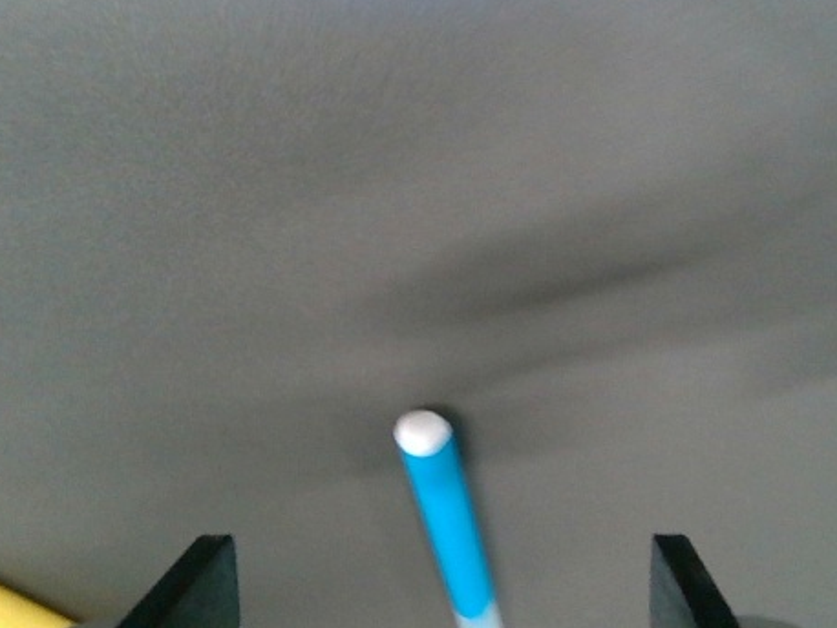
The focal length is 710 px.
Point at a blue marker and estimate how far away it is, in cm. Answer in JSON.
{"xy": [424, 437], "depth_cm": 19.9}
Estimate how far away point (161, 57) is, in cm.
14.2
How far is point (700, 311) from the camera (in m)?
0.183
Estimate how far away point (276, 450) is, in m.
0.214
